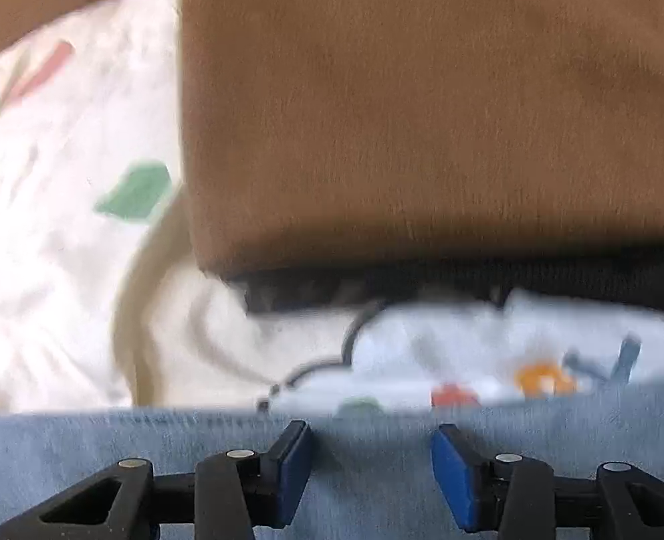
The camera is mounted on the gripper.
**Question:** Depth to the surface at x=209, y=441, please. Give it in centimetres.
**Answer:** roughly 14.8 cm

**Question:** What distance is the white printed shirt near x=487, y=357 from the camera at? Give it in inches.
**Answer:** roughly 6.5 in

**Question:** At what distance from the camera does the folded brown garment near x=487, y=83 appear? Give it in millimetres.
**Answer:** roughly 146 mm

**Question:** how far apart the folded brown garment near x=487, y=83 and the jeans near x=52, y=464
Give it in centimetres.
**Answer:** roughly 20.5 cm

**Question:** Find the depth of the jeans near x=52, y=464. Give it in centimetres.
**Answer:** roughly 16.0 cm

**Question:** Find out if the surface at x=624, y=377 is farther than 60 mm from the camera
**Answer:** yes

